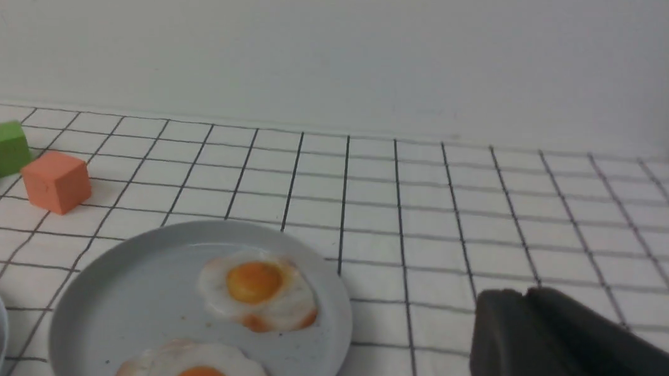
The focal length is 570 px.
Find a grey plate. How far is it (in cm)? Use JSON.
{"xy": [130, 307], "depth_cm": 38.8}
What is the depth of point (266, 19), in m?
0.547
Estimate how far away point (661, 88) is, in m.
0.538
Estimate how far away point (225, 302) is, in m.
0.386
